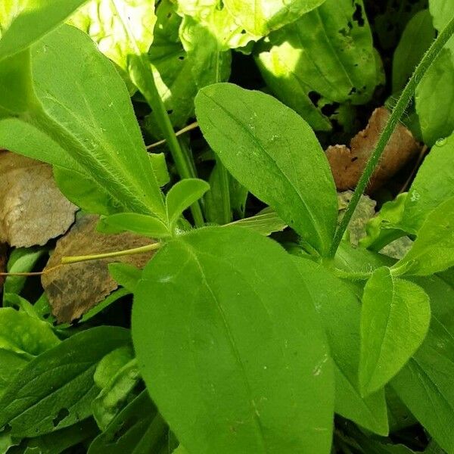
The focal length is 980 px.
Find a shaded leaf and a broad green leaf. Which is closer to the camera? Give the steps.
Shaded leaf: pixel (343, 345), depth ≈ 31.6 cm
Broad green leaf: pixel (232, 345), depth ≈ 28.4 cm
Depths: 28.4 < 31.6
Answer: broad green leaf
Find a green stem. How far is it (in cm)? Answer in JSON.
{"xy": [165, 127], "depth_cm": 42.8}
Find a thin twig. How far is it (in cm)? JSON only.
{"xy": [176, 134], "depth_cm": 44.5}
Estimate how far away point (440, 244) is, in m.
0.319
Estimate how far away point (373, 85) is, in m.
0.447
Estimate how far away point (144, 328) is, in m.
0.285
